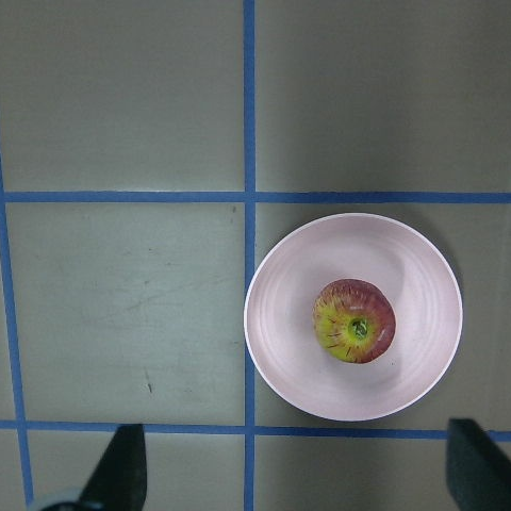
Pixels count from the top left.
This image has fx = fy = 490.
Prompt: Before I pick it up, is the plate wider than 9 cm? Reply YES or NO.
Response: YES

Prompt: Is it the apple or the plate that's farther from the camera?
Response: plate

Prompt: What is the Euclidean distance between the plate located at (283, 352) and the apple located at (355, 323), in cm? No need to be exact.
Response: 10

